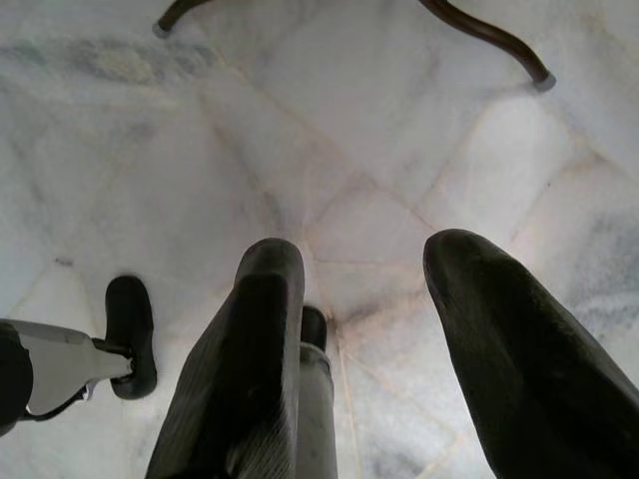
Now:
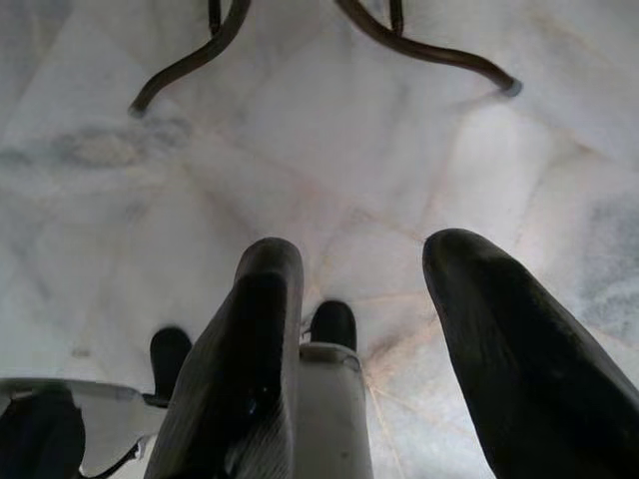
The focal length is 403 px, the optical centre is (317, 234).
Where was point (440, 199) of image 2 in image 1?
[448, 180]
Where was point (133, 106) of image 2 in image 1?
[158, 24]
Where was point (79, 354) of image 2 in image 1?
[62, 262]
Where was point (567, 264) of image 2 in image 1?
[558, 269]
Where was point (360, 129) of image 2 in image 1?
[383, 94]
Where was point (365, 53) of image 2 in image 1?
[404, 17]
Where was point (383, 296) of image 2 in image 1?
[371, 265]
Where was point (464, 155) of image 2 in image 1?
[481, 141]
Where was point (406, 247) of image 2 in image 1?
[404, 220]
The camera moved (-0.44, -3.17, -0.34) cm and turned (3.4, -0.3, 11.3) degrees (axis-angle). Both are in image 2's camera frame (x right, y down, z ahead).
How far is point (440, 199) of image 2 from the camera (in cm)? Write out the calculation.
Match in image 1: (448, 180)
Lens distortion: small
Without the rotation = (448, 180) rotated by (-3.4, 0.3, -11.3) degrees = (439, 179)
Shift in y = 179 − 199 = -20 px
Pixels from centre = 179 − 234 = -55 px
Depth = (focal length × move down − pixels from centre × move ahead) ÷ shift = (403 × (-3.17) − (-55) × (-0.34)) ÷ (-20) = (-1277.51 − 18.7) ÷ (-20) = -1296.21 ÷ (-20) = 64.8 cm
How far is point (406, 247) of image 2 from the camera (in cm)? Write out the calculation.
Match in image 1: (404, 220)
Lens distortion: small
Without the rotation = (404, 220) rotated by (-3.4, 0.3, -11.3) degrees = (404, 227)
Shift in y = 227 − 247 = -20 px
Pixels from centre = 227 − 234 = -7 px
Depth = (focal length × move down − pixels from centre × move ahead) ÷ shift = (403 × (-3.17) − (-7) × (-0.34)) ÷ (-20) = (-1277.51 − 2.38) ÷ (-20) = -1279.89 ÷ (-20) = 64.0 cm
